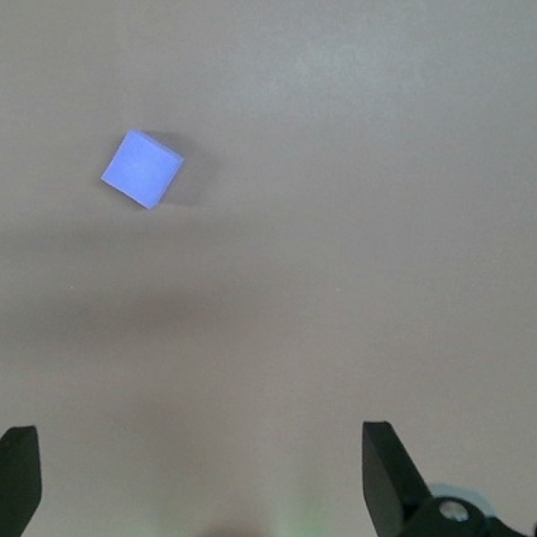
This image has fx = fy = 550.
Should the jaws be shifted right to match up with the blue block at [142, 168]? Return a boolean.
false

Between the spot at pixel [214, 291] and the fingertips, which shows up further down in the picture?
the fingertips

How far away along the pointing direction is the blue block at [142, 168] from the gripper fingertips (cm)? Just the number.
40.7

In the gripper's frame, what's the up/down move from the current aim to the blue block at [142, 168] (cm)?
up by 8.0

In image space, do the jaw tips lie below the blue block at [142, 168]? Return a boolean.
true

